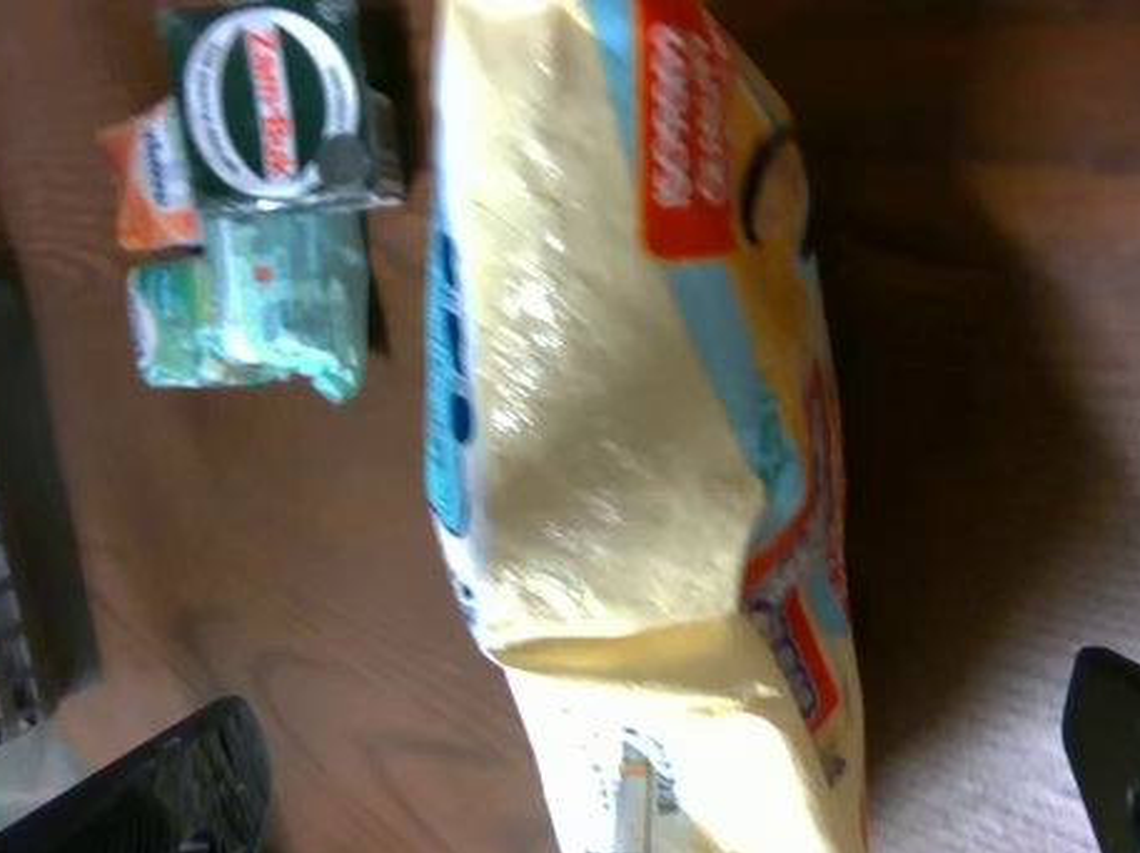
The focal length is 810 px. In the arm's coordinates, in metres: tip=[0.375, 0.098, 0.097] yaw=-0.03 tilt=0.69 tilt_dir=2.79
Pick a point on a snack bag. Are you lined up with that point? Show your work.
Snack bag: pixel (637, 475)
Where the gripper would land if lowered vertically: (947, 519)
Error right in the image ≈ -0.023 m
Error up in the image ≈ 0.023 m
Image right, in the arm's axes = (cos(yaw), sin(yaw)) = (cos(-0.03), sin(-0.03)) = (1.000, -0.030)
Image up, in the arm's axes = (-sin(yaw), cos(yaw)) = (0.030, 1.000)
Move = error right · image right + error up · image up = -0.023 · (1.000, -0.030) + 0.023 · (0.030, 1.000) = (-0.022, 0.024) m
New position = tip + move = (0.375, 0.098) + (-0.022, 0.024) = (0.353, 0.122) m
Length of the move = √((-0.022)² + 0.024²) = 0.033 m
Lined up (within 0.02 m)? 0.033 ≥ 0.02, so no
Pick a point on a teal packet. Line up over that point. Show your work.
Teal packet: pixel (265, 63)
Where the gripper would land if lowered vertically: (947, 519)
Error right in the image ≈ -0.202 m
Error up in the image ≈ 0.114 m
Image right, in the arm's axes = (cos(yaw), sin(yaw)) = (cos(-0.03), sin(-0.03)) = (1.000, -0.030)
Image up, in the arm's axes = (-sin(yaw), cos(yaw)) = (0.030, 1.000)
Move = error right · image right + error up · image up = -0.202 · (1.000, -0.030) + 0.114 · (0.030, 1.000) = (-0.199, 0.120) m
New position = tip + move = (0.375, 0.098) + (-0.199, 0.120) = (0.176, 0.218) m
Length of the move = √((-0.199)² + 0.120²) = 0.232 m
Lined up before moving (within 0.02 m)? 0.232 ≥ 0.02, so no
